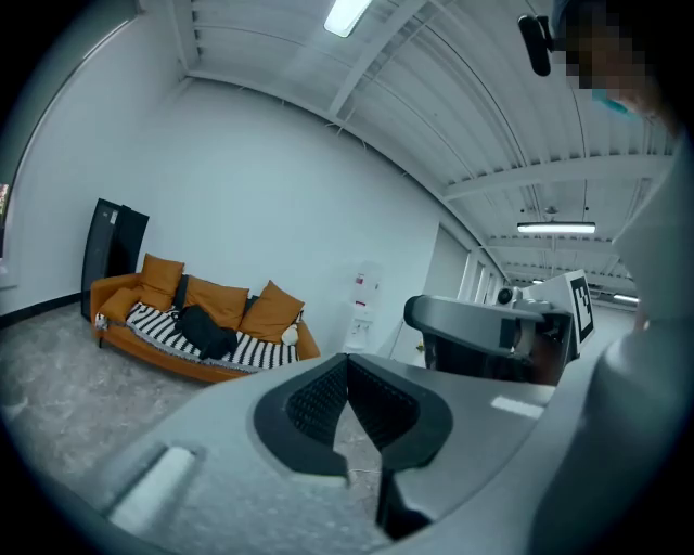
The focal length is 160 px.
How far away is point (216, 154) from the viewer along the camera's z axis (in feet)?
3.649

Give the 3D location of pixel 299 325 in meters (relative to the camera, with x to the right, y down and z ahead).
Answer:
(-0.427, 0.474, 1.460)

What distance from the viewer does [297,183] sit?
4.890 feet

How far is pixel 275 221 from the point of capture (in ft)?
4.764

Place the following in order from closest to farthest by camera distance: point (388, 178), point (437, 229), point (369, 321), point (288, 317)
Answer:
1. point (288, 317)
2. point (369, 321)
3. point (388, 178)
4. point (437, 229)

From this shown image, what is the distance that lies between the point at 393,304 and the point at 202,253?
223.4 centimetres

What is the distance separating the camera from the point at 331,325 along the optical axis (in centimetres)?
179.1

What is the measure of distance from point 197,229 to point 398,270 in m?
2.285

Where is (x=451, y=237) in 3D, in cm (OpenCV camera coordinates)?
(209.3, -73.6, 287.0)

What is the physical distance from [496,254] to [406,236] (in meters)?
3.224

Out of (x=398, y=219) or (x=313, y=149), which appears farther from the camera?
(x=398, y=219)

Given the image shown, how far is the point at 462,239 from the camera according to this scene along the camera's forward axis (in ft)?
9.574

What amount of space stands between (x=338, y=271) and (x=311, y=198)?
0.816 m

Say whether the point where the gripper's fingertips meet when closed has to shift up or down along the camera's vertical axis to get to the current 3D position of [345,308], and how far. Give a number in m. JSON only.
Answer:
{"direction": "down", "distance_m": 0.299}

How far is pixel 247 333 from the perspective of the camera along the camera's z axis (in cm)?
117.7

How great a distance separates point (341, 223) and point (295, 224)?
1.601 ft

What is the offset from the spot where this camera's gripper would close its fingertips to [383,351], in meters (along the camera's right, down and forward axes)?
(0.525, 1.035, 2.053)

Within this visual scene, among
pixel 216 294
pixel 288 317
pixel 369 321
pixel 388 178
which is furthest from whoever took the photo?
pixel 388 178

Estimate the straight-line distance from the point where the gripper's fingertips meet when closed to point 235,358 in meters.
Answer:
1.129

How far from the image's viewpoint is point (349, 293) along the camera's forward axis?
1848mm

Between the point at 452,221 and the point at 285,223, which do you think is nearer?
the point at 285,223

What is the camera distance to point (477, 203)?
2.112 m

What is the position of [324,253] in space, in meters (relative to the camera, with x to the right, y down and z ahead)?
(-0.217, -0.229, 1.685)

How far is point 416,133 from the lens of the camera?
1.428m

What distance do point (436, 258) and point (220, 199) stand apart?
314.0 cm

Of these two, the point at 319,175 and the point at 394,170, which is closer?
the point at 319,175

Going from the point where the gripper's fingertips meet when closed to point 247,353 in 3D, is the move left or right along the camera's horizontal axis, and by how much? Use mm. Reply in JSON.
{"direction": "left", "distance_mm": 670}
